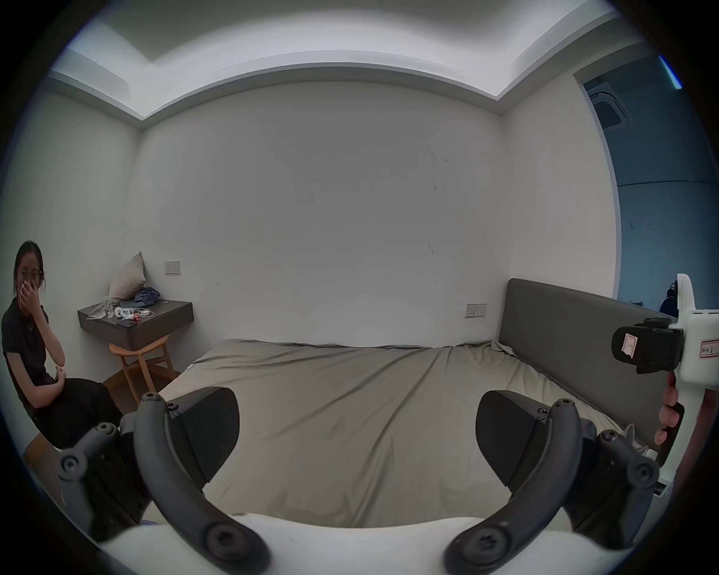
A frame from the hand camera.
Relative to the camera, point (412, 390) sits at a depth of 2.8 feet.
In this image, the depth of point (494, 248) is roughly 4.2 feet.
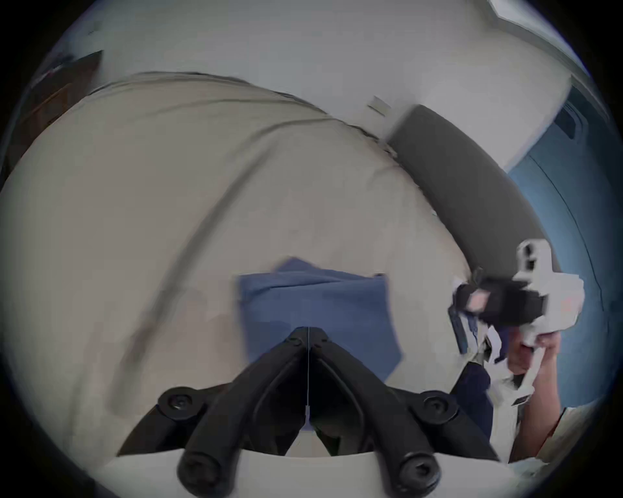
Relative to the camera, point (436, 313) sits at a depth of 1.2 feet.
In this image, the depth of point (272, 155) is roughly 1.3 feet.
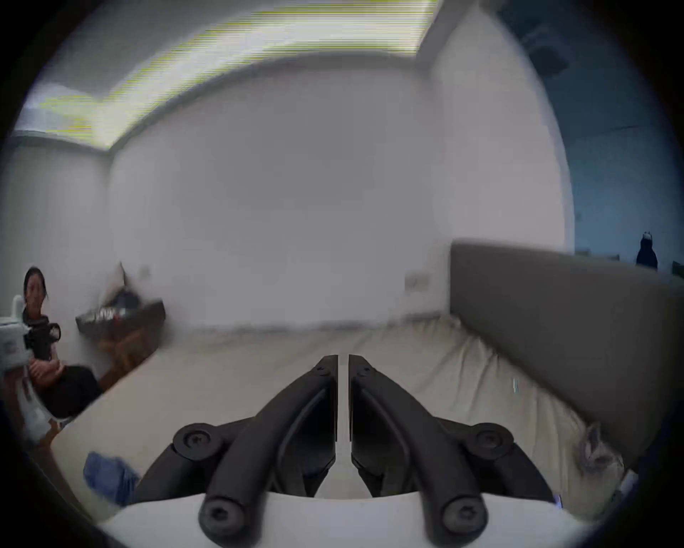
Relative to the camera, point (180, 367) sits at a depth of 2.6 feet.
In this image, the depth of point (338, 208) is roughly 3.9 feet.
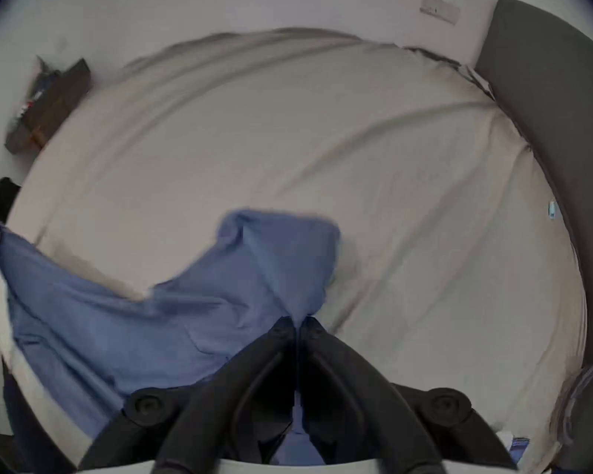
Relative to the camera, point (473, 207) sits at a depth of 0.8 feet.
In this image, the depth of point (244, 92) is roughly 1.2 feet.
